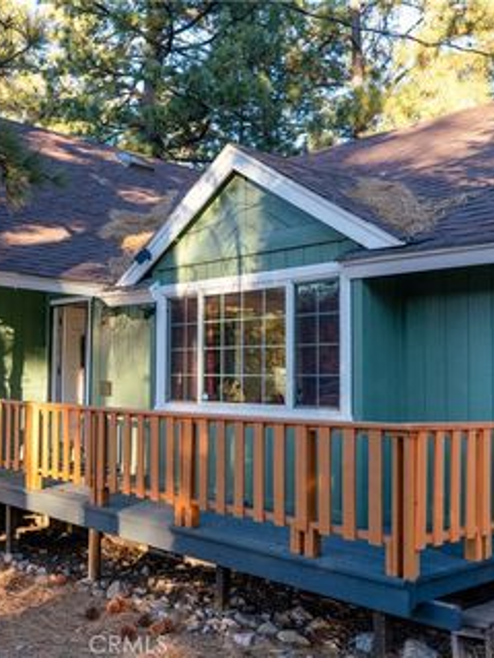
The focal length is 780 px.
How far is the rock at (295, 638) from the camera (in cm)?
528.5
